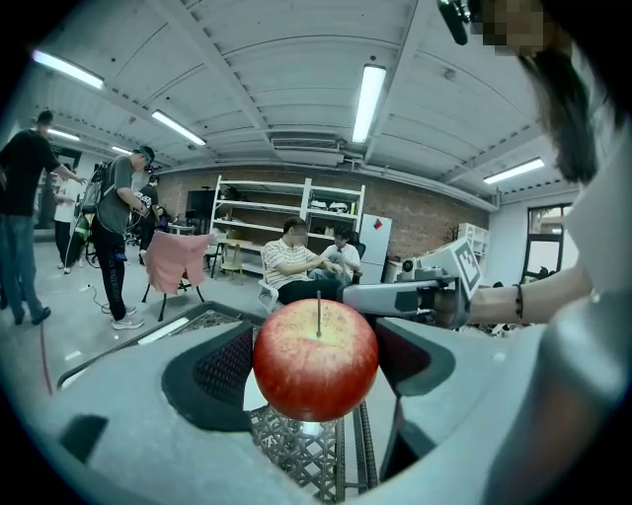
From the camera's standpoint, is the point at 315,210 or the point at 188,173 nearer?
the point at 315,210

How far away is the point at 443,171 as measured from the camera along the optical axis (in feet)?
8.57

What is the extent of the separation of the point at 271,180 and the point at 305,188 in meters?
1.33

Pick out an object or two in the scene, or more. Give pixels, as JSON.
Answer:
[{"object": "apple", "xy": [317, 360]}]

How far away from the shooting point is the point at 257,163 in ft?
10.83

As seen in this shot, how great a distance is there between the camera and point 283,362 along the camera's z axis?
9.1 centimetres

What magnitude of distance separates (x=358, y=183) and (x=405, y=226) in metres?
1.46

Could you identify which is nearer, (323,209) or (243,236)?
(323,209)

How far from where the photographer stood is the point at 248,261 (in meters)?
3.32

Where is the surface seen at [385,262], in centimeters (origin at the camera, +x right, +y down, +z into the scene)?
(152.1, 30.3, 310.3)

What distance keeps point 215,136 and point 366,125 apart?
3.04 meters

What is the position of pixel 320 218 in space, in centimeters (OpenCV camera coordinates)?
(8.8, -68.2, 325.7)

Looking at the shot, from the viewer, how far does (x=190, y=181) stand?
365.0 centimetres

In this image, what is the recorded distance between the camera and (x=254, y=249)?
9.490 ft

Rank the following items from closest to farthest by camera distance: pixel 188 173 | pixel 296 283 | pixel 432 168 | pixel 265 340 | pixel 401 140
1. pixel 265 340
2. pixel 296 283
3. pixel 401 140
4. pixel 432 168
5. pixel 188 173

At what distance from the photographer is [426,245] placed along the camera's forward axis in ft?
10.25

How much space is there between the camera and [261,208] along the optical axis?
3.18 metres

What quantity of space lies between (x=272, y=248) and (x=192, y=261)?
85.0 centimetres
